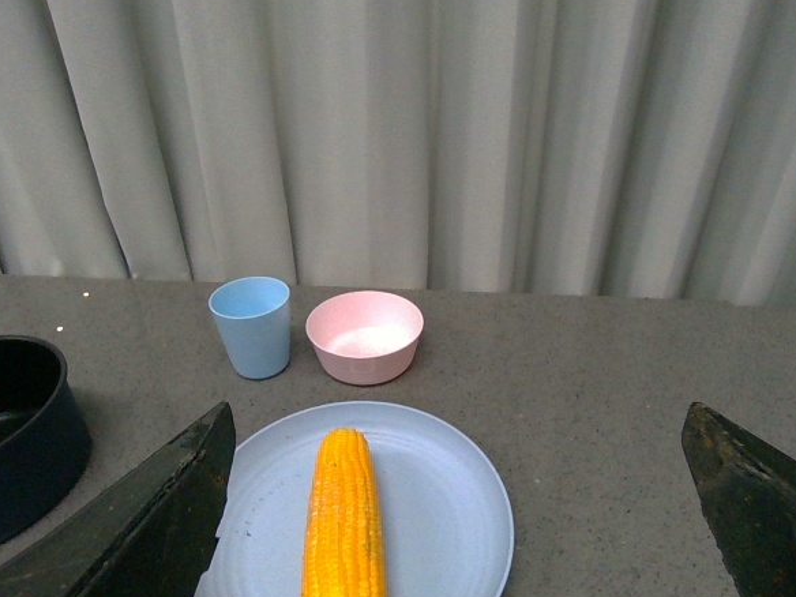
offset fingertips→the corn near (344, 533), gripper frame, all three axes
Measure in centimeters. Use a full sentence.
The fingertips will meet the corn near (344, 533) after a gripper-frame move of 4.5 centimeters to the left, 23.0 centimeters down and 14.3 centimeters forward.
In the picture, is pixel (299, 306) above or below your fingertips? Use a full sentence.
In the picture, pixel (299, 306) is above the fingertips.
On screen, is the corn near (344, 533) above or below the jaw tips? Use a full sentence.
The corn near (344, 533) appears below the jaw tips in the photo.
